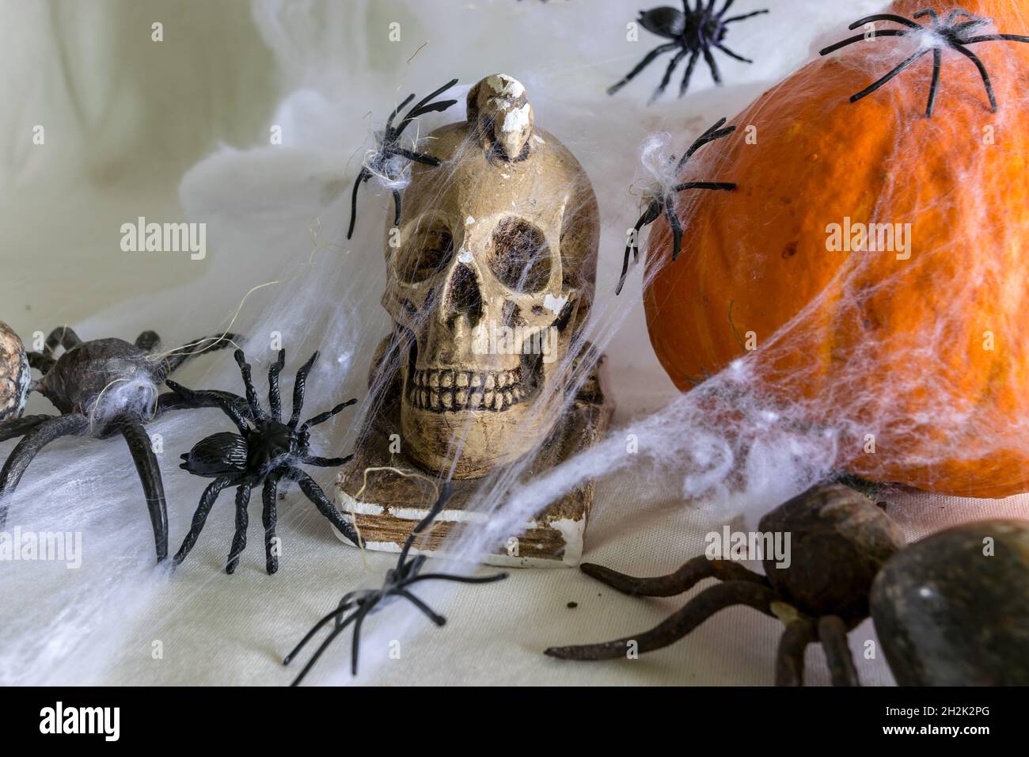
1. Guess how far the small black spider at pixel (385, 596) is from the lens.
40.5cm
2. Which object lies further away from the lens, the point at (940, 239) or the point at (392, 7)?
the point at (392, 7)
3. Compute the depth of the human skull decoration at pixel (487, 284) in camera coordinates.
44.3cm
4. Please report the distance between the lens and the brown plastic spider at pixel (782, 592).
39.7cm
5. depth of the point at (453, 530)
44.7cm
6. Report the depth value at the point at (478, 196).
44.1cm
